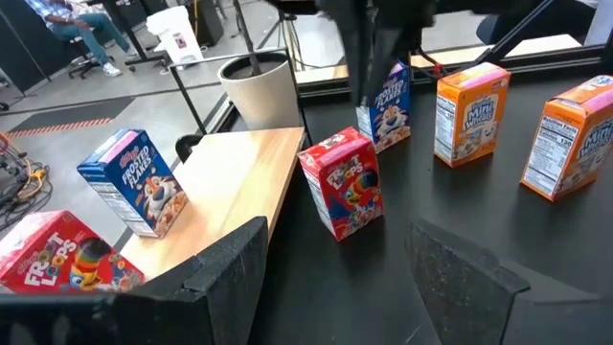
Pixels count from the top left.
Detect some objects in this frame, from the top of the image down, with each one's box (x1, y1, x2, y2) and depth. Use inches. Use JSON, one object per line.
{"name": "white plastic container", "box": [147, 6, 203, 63], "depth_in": 135.4}
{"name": "light wooden board", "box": [296, 34, 580, 83], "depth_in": 24.6}
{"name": "black office chair", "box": [64, 36, 114, 80], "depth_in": 175.4}
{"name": "white plant pot", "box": [218, 53, 301, 130], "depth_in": 20.3}
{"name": "orange cereal box", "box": [435, 62, 511, 168], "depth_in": 14.7}
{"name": "orange cereal box", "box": [521, 76, 613, 201], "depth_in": 12.2}
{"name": "black floor mat", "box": [9, 97, 134, 136], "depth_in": 128.5}
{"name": "red cereal box", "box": [298, 127, 383, 241], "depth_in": 13.0}
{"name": "light wooden board", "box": [122, 127, 304, 280], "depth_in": 18.2}
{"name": "blue cereal box", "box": [78, 129, 188, 238], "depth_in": 13.8}
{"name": "black office chair", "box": [175, 134, 203, 163], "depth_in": 24.2}
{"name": "red cereal box", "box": [0, 211, 144, 293], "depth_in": 10.3}

